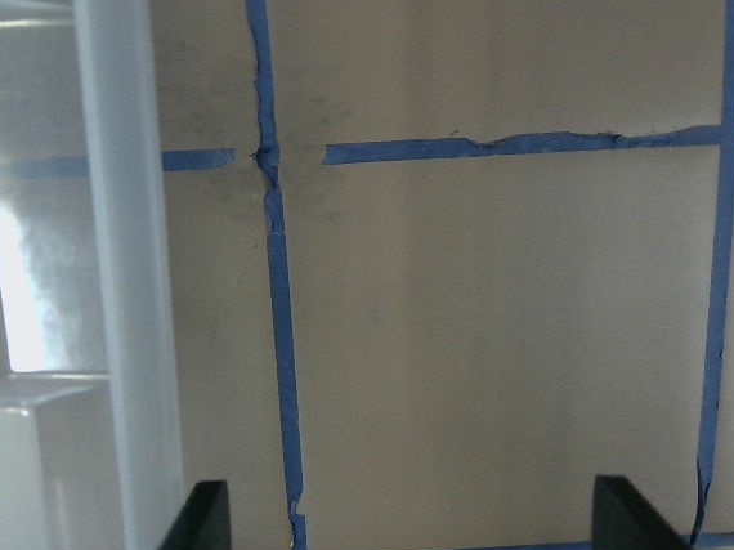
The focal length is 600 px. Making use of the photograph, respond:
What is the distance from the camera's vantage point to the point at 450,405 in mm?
338

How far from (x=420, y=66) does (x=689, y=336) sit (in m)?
0.211

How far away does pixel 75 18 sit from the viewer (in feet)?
0.952

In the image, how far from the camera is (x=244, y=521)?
35.0 cm

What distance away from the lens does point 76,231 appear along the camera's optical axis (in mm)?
312

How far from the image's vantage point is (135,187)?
1.009 ft

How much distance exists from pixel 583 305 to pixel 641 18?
0.493 ft

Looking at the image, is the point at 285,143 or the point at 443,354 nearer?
the point at 285,143

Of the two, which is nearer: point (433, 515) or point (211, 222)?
point (211, 222)

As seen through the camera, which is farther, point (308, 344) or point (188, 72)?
point (308, 344)

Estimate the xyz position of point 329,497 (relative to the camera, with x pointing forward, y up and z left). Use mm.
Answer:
(348, -130, 22)

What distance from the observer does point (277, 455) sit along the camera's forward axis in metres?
0.342

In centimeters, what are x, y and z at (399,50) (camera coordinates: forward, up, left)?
(29.8, 11.2, -1.6)

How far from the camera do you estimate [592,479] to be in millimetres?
351

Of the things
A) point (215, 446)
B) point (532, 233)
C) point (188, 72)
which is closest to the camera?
point (188, 72)

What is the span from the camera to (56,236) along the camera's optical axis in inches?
12.28

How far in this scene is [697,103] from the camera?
307mm

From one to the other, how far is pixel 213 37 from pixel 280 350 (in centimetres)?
16.5

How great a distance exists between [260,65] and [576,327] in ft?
0.718

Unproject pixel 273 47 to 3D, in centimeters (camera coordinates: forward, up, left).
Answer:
(29.6, 11.3, 4.6)

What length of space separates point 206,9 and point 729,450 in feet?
1.243

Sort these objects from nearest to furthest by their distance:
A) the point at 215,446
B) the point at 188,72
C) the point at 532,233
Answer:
the point at 188,72
the point at 532,233
the point at 215,446

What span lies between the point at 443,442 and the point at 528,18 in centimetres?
23.2
